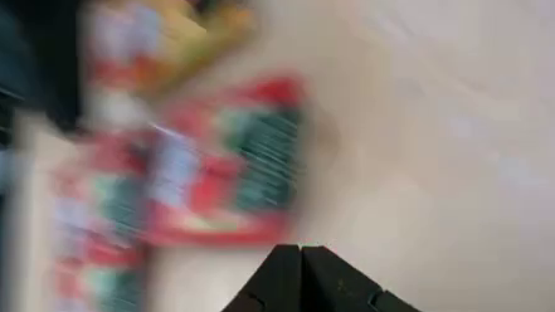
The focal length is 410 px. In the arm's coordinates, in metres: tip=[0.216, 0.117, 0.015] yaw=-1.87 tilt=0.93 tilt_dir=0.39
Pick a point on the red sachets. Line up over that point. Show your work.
Red sachets: at (225, 170)
Where the gripper would land: (343, 262)
Error right in the image ~ -0.045 m
Error up in the image ~ 0.038 m
Image right, in the arm's axes = (cos(yaw), sin(yaw)) = (cos(-1.87), sin(-1.87)) = (-0.295, -0.956)
Image up, in the arm's axes = (-sin(yaw), cos(yaw)) = (0.956, -0.295)
Move = error right * image right + error up * image up = -0.045 * (-0.295, -0.956) + 0.038 * (0.956, -0.295) = (0.050, 0.032) m
Target = tip + move = (0.216, 0.117) + (0.050, 0.032) = (0.266, 0.149) m
Distance to move = sqrt(0.050**2 + 0.032**2) = 0.059 m
Lined up already (within 0.02 m)? 0.059 >= 0.02, so no
